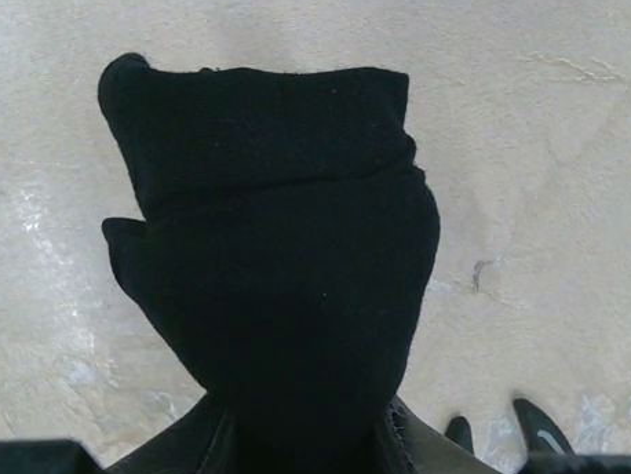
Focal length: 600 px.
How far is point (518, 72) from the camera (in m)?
0.216
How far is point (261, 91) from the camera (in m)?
0.103
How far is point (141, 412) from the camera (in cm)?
22.1
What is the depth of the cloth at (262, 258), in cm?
10.6
